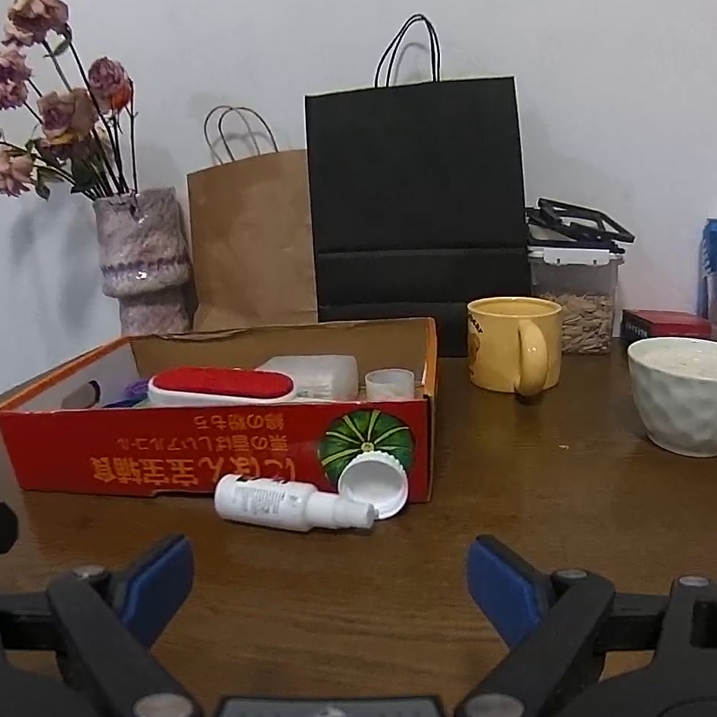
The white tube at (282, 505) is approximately three centimetres in width.
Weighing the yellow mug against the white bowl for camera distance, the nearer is the white bowl.
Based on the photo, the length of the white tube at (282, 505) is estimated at ten centimetres.
